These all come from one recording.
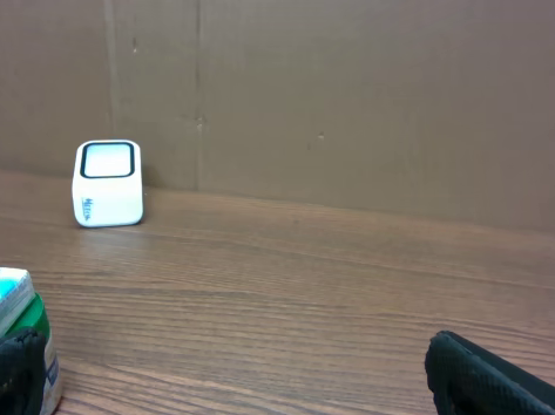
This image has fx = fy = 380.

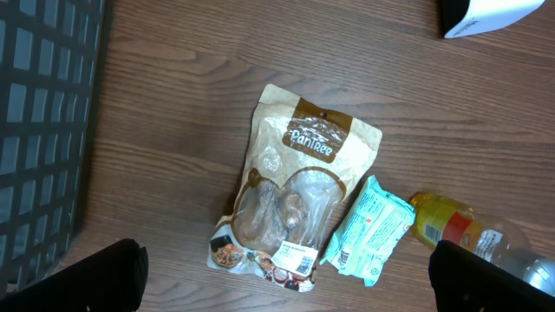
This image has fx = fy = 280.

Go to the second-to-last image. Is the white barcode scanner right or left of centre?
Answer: left
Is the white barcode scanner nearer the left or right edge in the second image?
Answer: right
